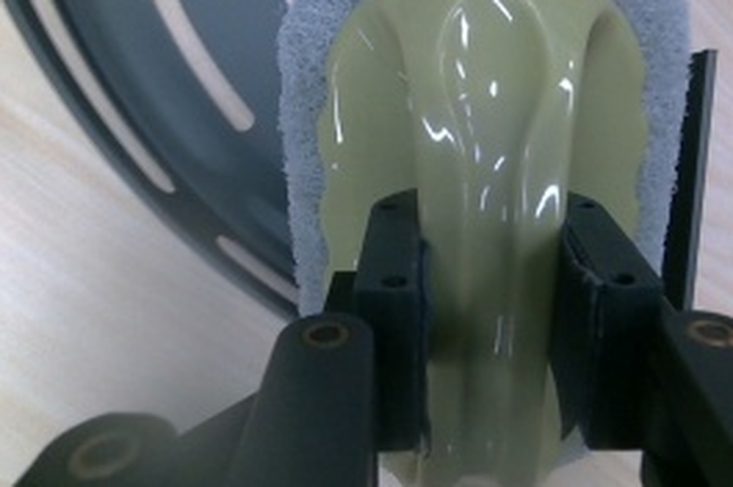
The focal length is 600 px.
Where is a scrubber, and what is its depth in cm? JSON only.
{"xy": [482, 37], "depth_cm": 8.7}
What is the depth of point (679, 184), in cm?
19.7
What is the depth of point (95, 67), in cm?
20.4
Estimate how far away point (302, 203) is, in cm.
12.4
